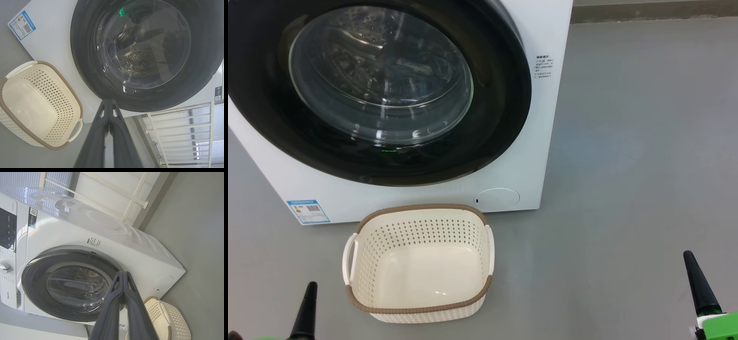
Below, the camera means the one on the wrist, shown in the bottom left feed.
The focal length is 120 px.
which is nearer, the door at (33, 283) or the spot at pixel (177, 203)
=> The door at (33, 283).
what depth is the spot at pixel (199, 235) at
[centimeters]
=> 51.8 centimeters.
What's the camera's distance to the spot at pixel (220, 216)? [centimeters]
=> 44.1 centimeters.
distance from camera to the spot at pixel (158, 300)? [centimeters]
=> 46.9 centimeters.
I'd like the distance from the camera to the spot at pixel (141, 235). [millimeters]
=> 664 millimeters.
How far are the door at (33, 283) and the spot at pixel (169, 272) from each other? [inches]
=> 23.5 inches.
